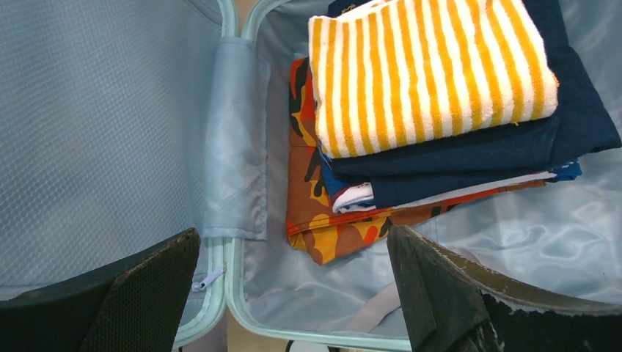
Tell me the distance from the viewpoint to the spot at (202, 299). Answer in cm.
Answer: 31.7 cm
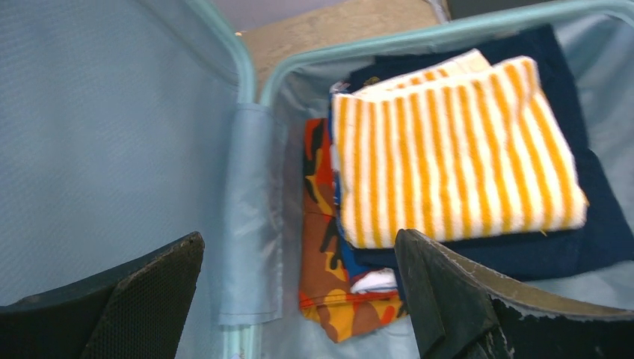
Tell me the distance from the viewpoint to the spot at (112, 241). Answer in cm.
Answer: 23.4 cm
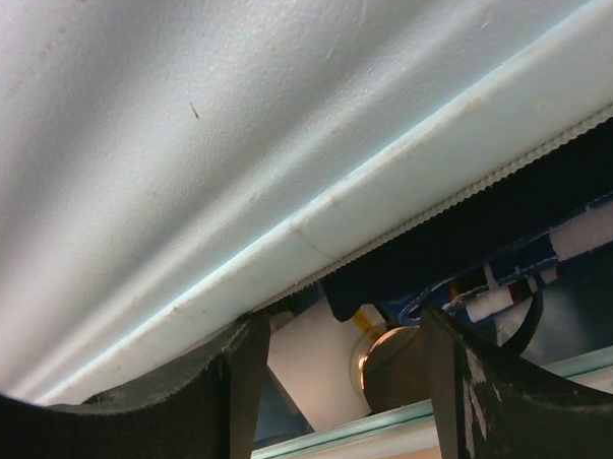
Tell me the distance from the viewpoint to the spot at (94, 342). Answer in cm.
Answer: 16.9 cm
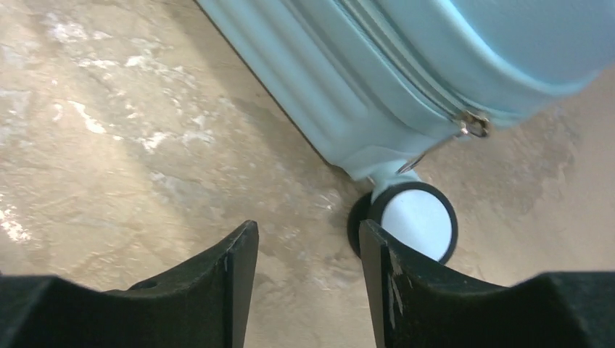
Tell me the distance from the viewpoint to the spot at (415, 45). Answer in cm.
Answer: 10.8 cm
